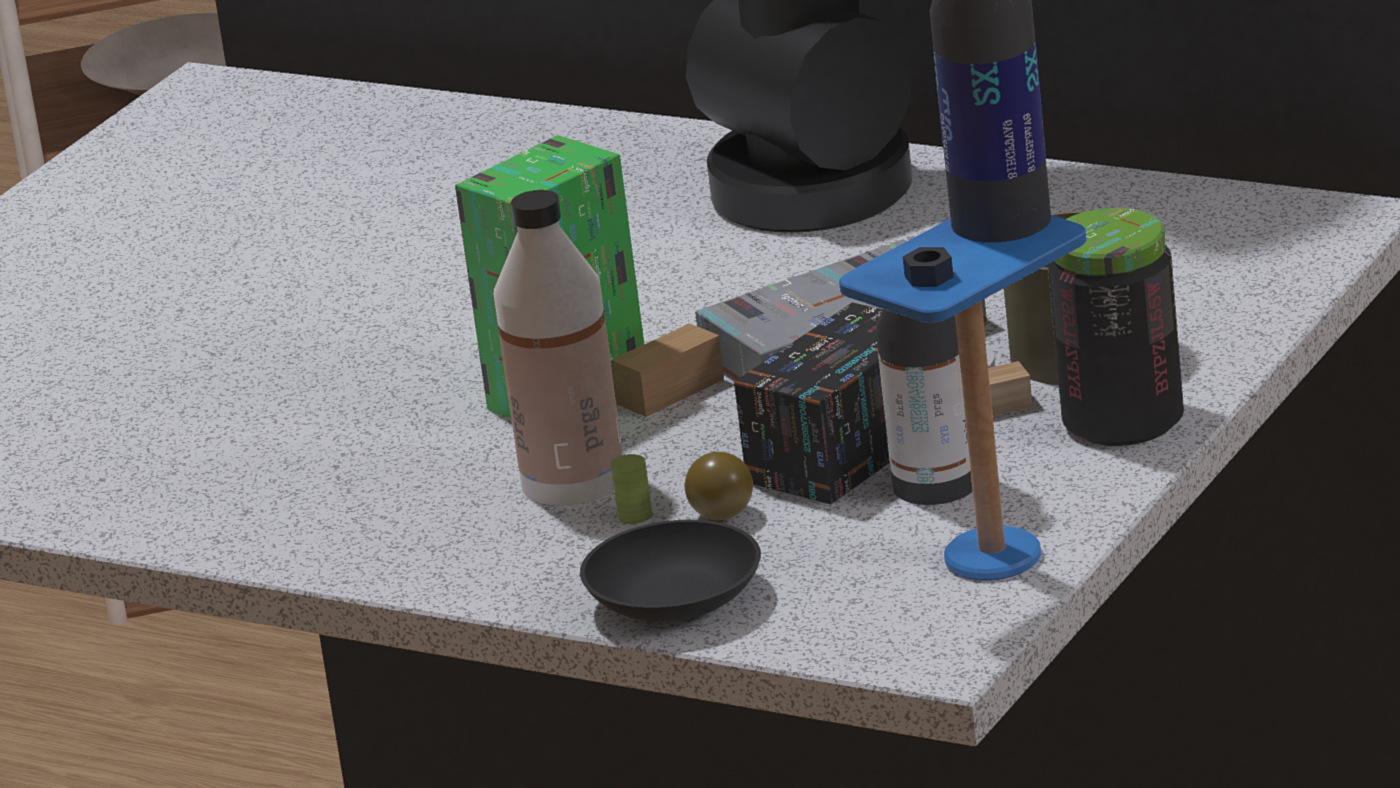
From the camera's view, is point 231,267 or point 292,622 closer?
point 292,622

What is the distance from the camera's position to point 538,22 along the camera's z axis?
4000 mm

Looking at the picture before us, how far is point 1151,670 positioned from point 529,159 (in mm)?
792

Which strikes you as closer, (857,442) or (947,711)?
(947,711)

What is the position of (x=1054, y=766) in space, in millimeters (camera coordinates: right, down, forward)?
(271, 285, 4079)

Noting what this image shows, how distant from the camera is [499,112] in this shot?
12.931 ft

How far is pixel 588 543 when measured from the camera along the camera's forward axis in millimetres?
3312

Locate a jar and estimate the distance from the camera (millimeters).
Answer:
[1117, 330], 3307 millimeters

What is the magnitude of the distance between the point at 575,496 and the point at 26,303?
0.555 meters

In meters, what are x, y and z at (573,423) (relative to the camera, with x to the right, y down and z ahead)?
(-0.079, 0.018, 3.336)

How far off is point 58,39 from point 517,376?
3437 mm

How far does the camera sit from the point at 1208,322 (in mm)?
3493

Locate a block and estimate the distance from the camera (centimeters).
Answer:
(1009,388), 340.2 centimeters

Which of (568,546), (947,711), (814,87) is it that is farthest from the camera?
(814,87)

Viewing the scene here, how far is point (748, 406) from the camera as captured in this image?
333.0cm

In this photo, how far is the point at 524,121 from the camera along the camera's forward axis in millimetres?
3921

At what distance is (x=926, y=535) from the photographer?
327.1cm

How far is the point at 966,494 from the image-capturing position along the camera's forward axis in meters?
3.311

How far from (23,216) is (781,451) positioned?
781mm
